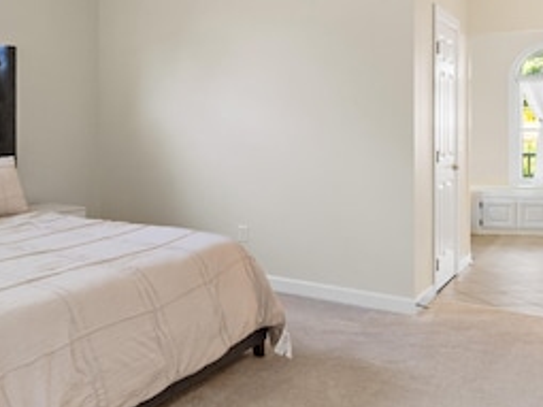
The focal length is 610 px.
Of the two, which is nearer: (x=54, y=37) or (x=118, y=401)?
(x=118, y=401)

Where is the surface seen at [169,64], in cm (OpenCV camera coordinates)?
(-87, -117, 501)

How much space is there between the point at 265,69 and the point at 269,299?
2.02 m

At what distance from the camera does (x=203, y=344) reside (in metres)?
2.73

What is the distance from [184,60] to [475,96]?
5.12 m

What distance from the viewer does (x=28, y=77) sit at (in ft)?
15.1

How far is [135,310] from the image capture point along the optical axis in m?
2.36

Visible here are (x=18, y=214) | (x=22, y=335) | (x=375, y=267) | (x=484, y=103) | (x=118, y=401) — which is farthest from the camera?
(x=484, y=103)

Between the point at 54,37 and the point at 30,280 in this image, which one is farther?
the point at 54,37

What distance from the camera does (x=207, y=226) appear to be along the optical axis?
5000 mm

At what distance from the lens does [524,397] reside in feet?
10.4

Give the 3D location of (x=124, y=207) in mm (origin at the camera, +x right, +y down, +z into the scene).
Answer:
(-1334, 41, 5357)

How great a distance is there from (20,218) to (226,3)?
2.38m

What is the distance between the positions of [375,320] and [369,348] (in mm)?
543

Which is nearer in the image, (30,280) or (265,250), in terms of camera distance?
(30,280)

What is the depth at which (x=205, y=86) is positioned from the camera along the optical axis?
490cm

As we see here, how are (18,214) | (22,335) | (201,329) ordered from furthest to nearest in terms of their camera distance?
(18,214), (201,329), (22,335)

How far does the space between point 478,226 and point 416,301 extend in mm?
4216

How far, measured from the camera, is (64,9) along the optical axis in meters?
4.89

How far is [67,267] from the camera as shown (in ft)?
7.80

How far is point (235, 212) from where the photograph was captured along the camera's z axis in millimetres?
4889

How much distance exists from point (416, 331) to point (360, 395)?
3.66 ft

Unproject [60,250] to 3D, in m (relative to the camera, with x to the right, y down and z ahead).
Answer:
(-0.98, 0.22, 2.70)
